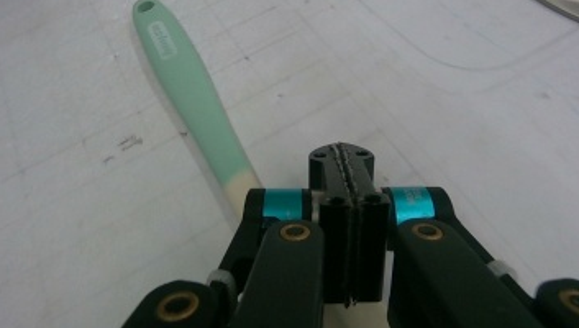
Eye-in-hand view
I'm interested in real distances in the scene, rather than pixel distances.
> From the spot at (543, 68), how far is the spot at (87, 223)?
I'd say 16.7 cm.
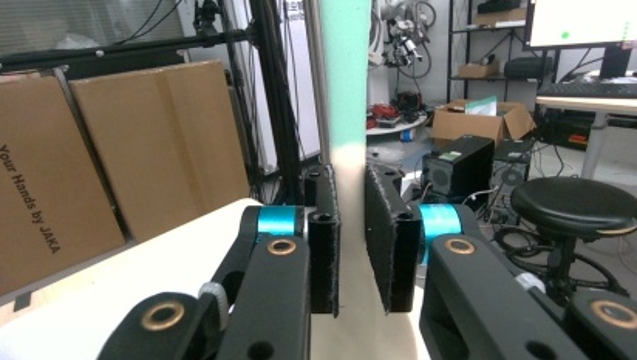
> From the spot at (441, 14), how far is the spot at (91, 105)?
I'd say 281.2 cm.
